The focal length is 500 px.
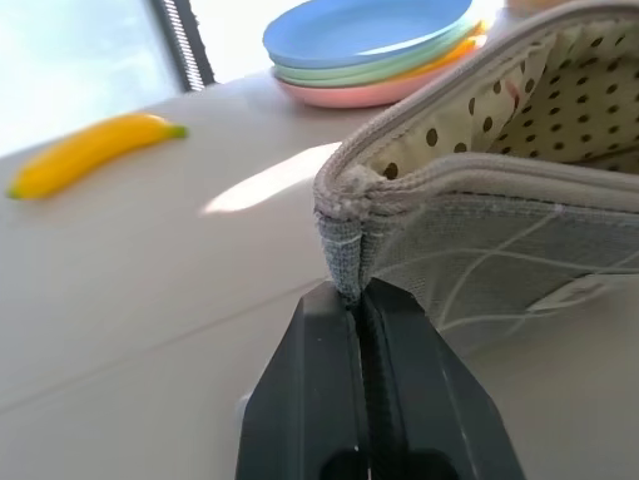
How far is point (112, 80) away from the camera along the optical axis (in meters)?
0.78

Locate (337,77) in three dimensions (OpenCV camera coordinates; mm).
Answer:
(14, -129, 400)

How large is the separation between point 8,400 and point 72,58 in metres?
0.67

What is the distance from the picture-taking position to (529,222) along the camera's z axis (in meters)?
0.10

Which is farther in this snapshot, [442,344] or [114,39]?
[114,39]

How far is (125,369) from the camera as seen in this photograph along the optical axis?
0.23 m

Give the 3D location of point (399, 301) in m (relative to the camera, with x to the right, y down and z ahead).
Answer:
(0.012, 0.010, 0.078)

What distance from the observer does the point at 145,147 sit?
463 millimetres

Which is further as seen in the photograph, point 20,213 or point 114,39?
point 114,39

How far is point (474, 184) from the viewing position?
8.4cm

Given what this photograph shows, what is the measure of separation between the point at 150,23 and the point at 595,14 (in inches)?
30.48

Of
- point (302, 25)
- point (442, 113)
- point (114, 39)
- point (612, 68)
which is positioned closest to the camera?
point (442, 113)

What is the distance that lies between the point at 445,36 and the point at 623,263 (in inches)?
11.90

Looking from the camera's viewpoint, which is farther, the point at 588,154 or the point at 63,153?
the point at 63,153

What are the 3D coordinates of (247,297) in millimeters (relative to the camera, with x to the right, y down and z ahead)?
(-37, 30, 255)

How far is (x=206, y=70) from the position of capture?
821mm

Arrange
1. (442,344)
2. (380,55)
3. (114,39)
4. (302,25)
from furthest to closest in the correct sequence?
1. (114,39)
2. (302,25)
3. (380,55)
4. (442,344)

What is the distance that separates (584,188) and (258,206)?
0.26 m

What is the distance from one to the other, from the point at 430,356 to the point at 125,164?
1.397 feet

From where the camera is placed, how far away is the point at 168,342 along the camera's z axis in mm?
240

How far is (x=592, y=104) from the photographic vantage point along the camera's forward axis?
160mm

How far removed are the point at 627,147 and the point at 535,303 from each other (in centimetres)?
6.2

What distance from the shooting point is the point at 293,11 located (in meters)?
0.48
